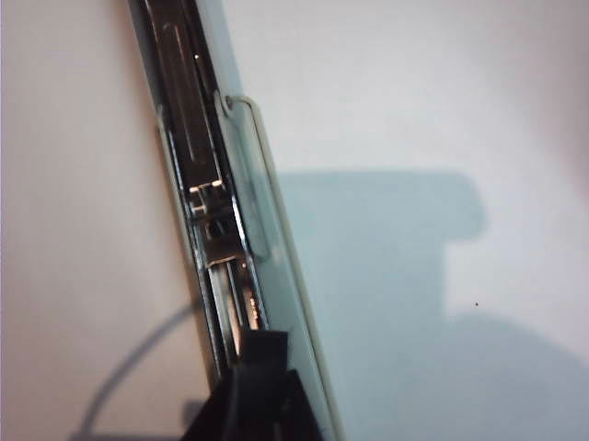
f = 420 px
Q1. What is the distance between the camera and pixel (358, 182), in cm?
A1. 14.7 cm

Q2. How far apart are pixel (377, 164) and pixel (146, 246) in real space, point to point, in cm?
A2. 8.7 cm

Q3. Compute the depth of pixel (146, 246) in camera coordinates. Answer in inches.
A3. 5.9 in

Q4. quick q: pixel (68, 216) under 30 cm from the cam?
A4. yes

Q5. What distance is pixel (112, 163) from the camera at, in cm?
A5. 15.4 cm

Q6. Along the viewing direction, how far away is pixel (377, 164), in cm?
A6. 14.8 cm

